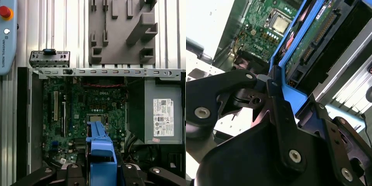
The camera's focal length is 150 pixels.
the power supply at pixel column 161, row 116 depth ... 0.318 m.
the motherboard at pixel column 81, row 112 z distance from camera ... 0.453 m.
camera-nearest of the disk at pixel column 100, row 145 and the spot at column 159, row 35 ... The disk at pixel column 100, row 145.
